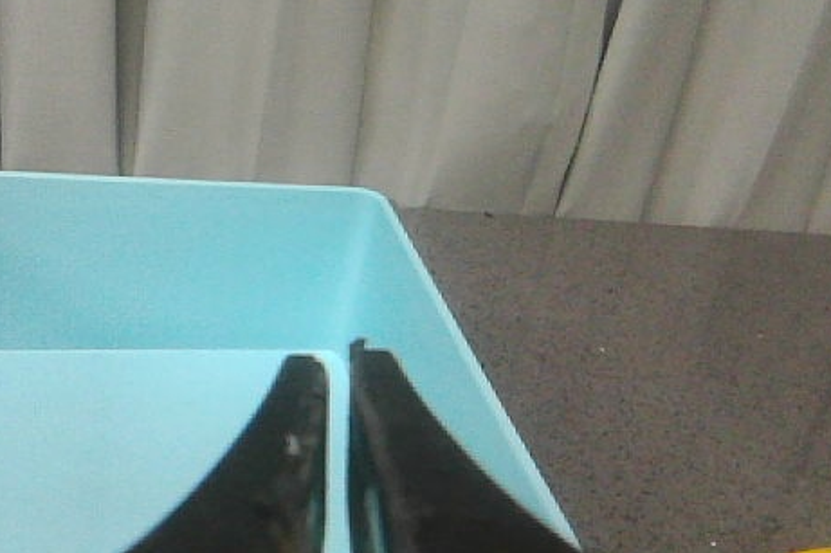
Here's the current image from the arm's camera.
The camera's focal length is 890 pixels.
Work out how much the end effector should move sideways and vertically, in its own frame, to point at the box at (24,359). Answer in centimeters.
15.2 centimeters to the left / 15.6 centimeters down
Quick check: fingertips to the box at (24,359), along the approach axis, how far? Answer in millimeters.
296 millimeters
